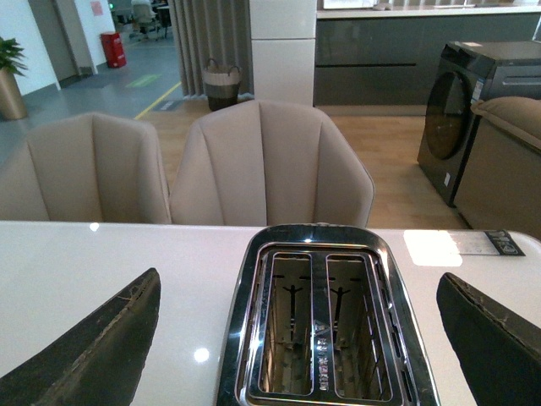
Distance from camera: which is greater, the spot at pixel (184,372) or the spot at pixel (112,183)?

the spot at pixel (112,183)

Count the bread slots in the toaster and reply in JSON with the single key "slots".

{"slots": 2}

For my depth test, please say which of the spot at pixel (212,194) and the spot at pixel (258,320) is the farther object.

the spot at pixel (212,194)

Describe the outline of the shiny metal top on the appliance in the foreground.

It is roughly rectangular with rounded corners.

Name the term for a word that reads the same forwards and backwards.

A palindrome

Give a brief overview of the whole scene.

A toaster with a shiny metal top stands on a glossy white table, with dark gripper fingers at either side of the view. Beige padded chairs are behind the table, and a dark front-loading machine stands on the right. Further back are cabinets, a grey curtain and a walkway with a yellow floor line.

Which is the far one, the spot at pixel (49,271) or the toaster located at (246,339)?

the spot at pixel (49,271)

